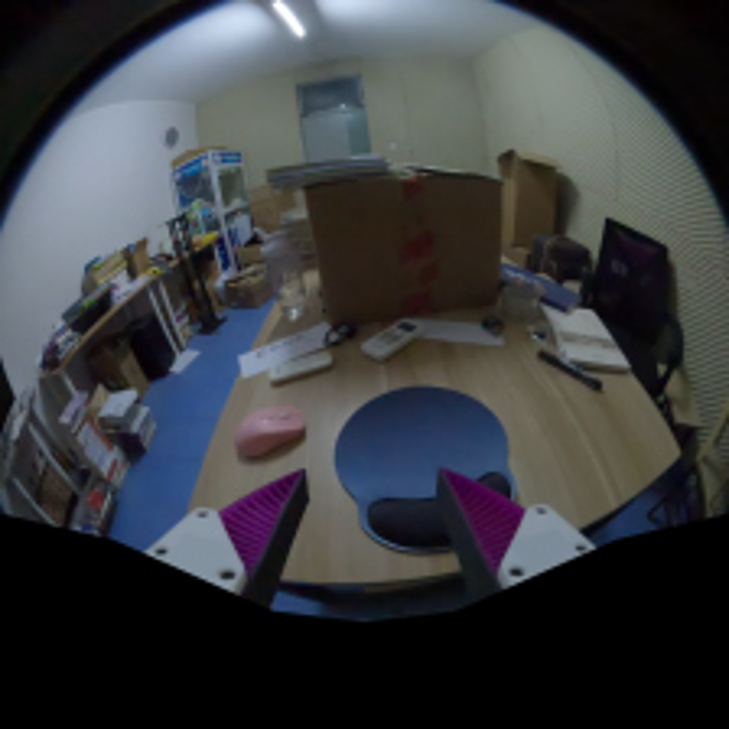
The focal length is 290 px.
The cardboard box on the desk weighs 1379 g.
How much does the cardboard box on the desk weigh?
The cardboard box on the desk weighs 1379 g.
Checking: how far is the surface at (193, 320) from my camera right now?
Roughly 100.5 inches from the viewpoint.
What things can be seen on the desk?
pink mouse, mouse pad, cardboard box, remote control, papers, pen
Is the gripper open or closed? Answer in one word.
Open
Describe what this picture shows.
A gripper with two jaws reaches over a wooden desk holding a mouse pad, a computer mouse, a cardboard box and various small items in a cluttered room.
